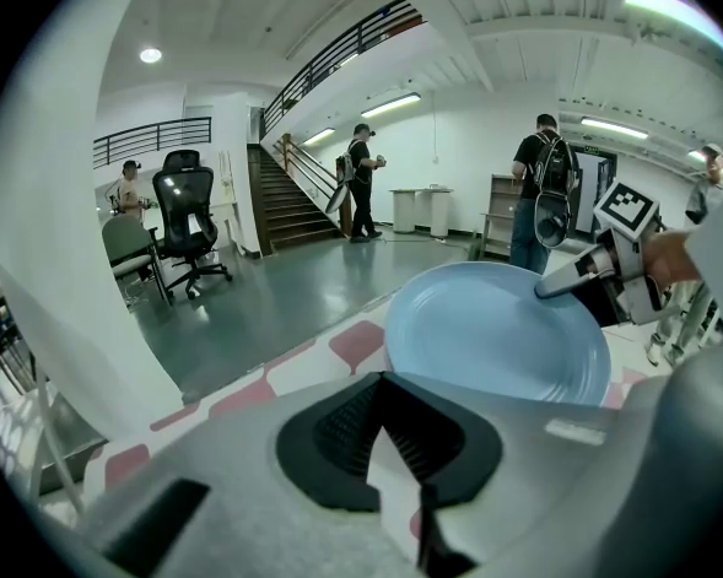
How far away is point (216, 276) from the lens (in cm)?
164.0

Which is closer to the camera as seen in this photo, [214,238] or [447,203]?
[214,238]

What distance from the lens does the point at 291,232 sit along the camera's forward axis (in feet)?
8.620

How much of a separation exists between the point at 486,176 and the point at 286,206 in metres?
3.269

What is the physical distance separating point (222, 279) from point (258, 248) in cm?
65.6

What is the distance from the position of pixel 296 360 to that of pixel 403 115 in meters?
4.093

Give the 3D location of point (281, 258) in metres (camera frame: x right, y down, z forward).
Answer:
(-0.930, -0.351, 2.054)

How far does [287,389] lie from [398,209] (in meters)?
3.220

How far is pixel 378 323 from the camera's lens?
307mm

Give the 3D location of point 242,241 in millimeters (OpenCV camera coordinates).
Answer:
(-1636, -639, 2264)

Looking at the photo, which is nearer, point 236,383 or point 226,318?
point 236,383

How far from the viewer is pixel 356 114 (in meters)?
2.997

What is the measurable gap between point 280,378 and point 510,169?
130.01 inches

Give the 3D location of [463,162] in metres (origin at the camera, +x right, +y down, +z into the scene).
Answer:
(1.579, -1.990, 2.288)

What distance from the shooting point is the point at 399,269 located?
1.592m

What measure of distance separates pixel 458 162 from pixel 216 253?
377.7 cm

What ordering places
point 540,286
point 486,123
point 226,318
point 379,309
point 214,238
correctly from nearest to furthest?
1. point 540,286
2. point 379,309
3. point 226,318
4. point 214,238
5. point 486,123

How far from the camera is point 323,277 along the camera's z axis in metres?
1.520

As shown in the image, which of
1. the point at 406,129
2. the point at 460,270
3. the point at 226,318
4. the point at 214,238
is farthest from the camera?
the point at 406,129

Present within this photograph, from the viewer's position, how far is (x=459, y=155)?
89.42 inches

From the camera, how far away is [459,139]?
7.056 ft

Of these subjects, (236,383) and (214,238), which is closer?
(236,383)

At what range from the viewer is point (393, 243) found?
2404mm
